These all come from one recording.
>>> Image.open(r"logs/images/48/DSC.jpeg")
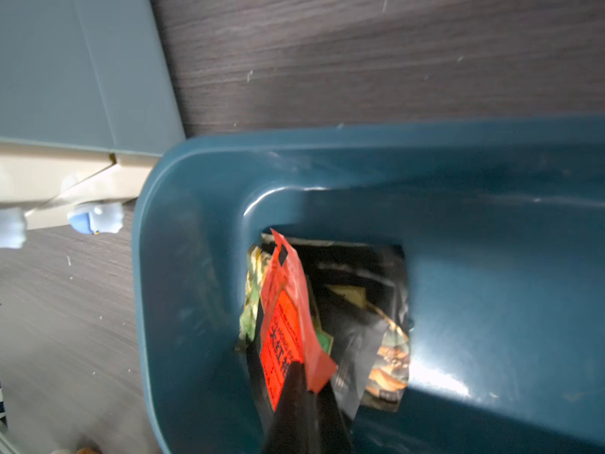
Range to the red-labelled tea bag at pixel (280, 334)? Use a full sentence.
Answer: The distance from the camera to the red-labelled tea bag at pixel (280, 334) is 10.3 centimetres.
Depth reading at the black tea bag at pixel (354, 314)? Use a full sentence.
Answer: The range from the camera to the black tea bag at pixel (354, 314) is 12.2 centimetres.
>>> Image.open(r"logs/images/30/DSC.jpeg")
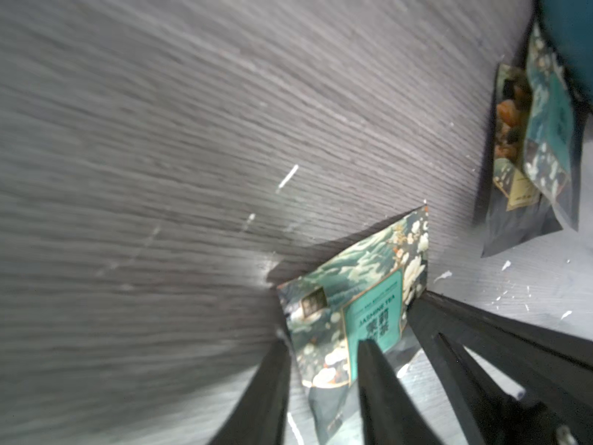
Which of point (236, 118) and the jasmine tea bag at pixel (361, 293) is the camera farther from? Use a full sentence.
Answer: Of point (236, 118) and the jasmine tea bag at pixel (361, 293), the one with the larger depth is the jasmine tea bag at pixel (361, 293).
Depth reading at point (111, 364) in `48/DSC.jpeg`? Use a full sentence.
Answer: From where the picture was taken, point (111, 364) in `48/DSC.jpeg` is about 27.6 centimetres away.
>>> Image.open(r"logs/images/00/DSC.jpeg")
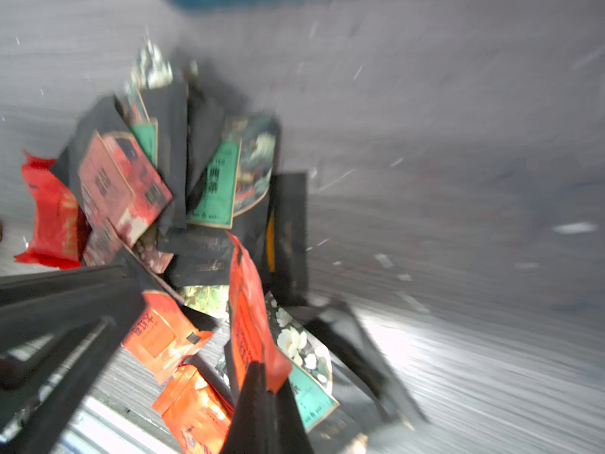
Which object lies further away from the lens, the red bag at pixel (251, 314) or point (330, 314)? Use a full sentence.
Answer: Between the red bag at pixel (251, 314) and point (330, 314), the greater distance from the camera belongs to point (330, 314).
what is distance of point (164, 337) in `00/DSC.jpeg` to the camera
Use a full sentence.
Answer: Along the camera's viewing axis, point (164, 337) in `00/DSC.jpeg` is 17.3 centimetres out.
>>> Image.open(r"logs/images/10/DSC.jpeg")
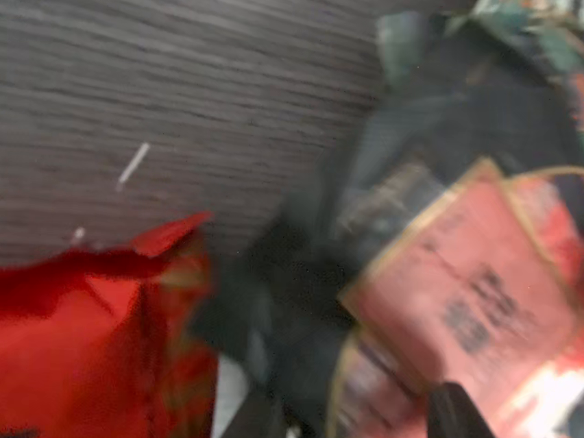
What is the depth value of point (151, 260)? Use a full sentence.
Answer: From the viewpoint of this photo, point (151, 260) is 8.5 centimetres away.
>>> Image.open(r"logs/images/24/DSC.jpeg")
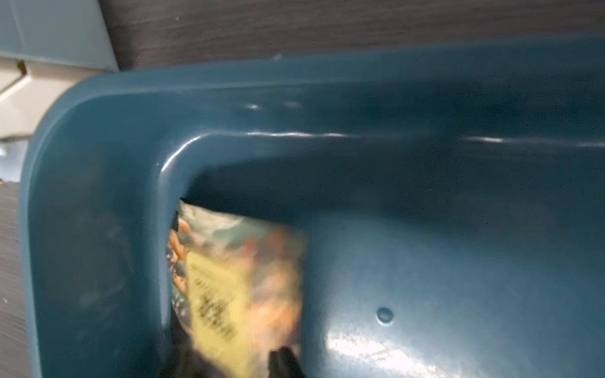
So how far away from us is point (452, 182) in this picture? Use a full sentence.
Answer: Looking through the camera, point (452, 182) is about 12.5 centimetres away.
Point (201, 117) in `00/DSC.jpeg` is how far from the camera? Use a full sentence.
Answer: Judging by eye, point (201, 117) in `00/DSC.jpeg` is 14.1 centimetres from the camera.
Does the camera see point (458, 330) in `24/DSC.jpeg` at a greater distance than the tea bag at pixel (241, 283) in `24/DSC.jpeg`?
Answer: Yes
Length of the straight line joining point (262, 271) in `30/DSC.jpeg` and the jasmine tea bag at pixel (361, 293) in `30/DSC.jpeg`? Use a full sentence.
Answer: The Euclidean distance from point (262, 271) in `30/DSC.jpeg` to the jasmine tea bag at pixel (361, 293) in `30/DSC.jpeg` measures 4.2 centimetres.
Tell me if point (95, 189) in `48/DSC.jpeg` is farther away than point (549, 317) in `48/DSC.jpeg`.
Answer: Yes
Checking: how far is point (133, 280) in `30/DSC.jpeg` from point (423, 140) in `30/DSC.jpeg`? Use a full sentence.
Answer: From point (133, 280) in `30/DSC.jpeg` to point (423, 140) in `30/DSC.jpeg` it is 10.8 centimetres.
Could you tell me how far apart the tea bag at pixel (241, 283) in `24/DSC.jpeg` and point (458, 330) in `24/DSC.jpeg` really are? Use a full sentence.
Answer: Measured in 3D, the distance from the tea bag at pixel (241, 283) in `24/DSC.jpeg` to point (458, 330) in `24/DSC.jpeg` is 7.9 centimetres.
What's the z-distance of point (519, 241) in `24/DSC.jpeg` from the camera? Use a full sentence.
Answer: The distance between the lens and point (519, 241) in `24/DSC.jpeg` is 12.4 centimetres.
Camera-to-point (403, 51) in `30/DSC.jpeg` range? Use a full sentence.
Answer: Point (403, 51) in `30/DSC.jpeg` appears at a camera distance of 8.0 centimetres.
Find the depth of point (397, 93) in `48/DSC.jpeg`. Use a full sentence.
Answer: The camera sees point (397, 93) in `48/DSC.jpeg` at a depth of 12.2 centimetres.
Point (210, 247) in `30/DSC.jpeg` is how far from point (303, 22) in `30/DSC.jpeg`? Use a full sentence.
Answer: The distance from point (303, 22) in `30/DSC.jpeg` to point (210, 247) in `30/DSC.jpeg` is 6.4 centimetres.
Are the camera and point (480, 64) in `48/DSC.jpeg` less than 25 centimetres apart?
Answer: Yes
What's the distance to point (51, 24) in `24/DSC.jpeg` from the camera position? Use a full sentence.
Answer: The range from the camera to point (51, 24) in `24/DSC.jpeg` is 11.7 centimetres.
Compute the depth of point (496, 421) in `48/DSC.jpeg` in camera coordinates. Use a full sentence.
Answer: Point (496, 421) in `48/DSC.jpeg` appears at a camera distance of 12.1 centimetres.
